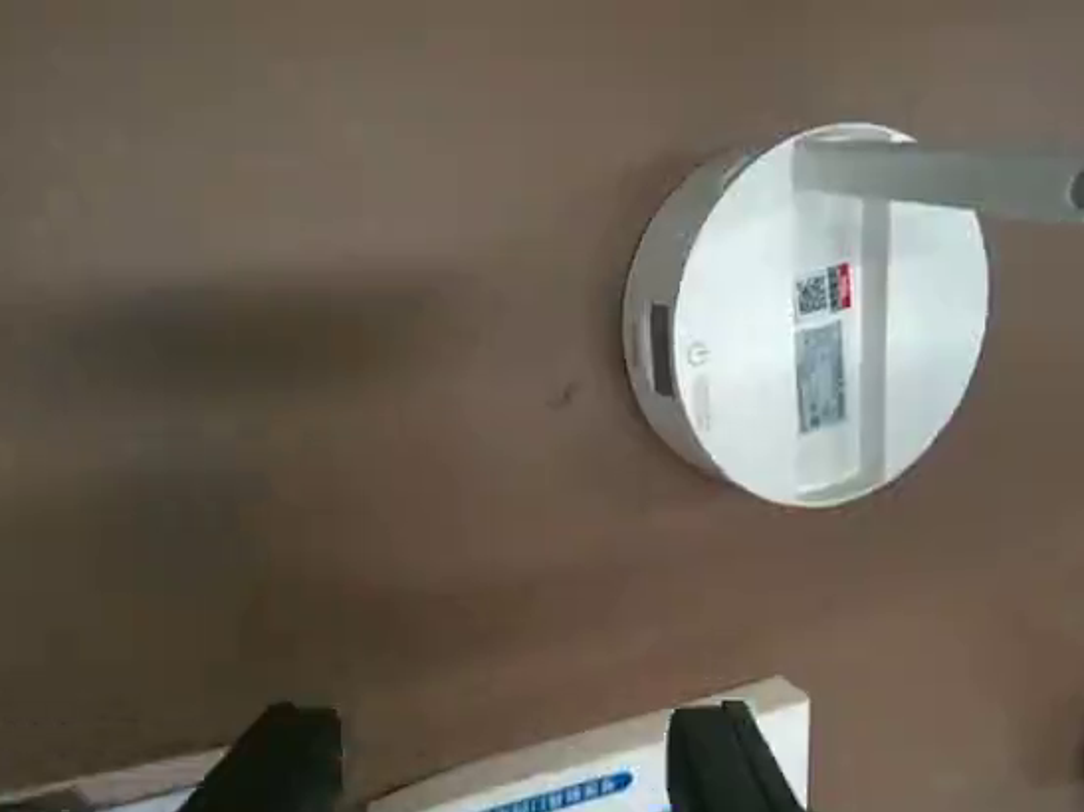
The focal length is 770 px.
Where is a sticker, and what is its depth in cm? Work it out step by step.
Position in the image: (819, 347)
Edges: (819, 328), (822, 427)
Size in pixels = sqrt((822 - 819)^2 + (427 - 328)^2) = 99 px
Actual size ≈ 3.2 cm
Depth = focal length * actual size / size in pixels = 770 * 3.2 / 99 = 24.9 cm
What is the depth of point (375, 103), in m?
0.209
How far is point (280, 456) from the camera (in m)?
0.226
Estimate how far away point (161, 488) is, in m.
0.217
